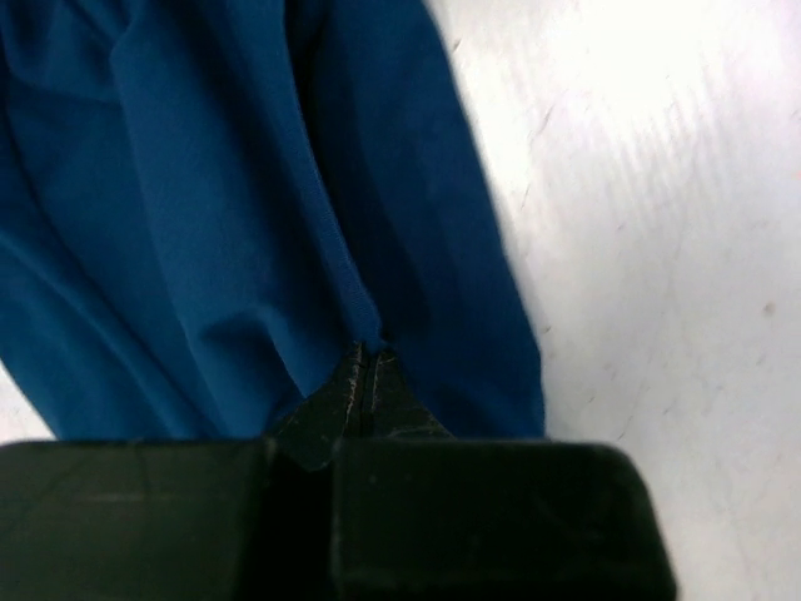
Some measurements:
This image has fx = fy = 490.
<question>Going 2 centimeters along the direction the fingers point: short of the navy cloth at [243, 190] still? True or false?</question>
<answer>True.</answer>
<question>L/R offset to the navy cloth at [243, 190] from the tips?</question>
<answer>Approximately 39 millimeters left.</answer>
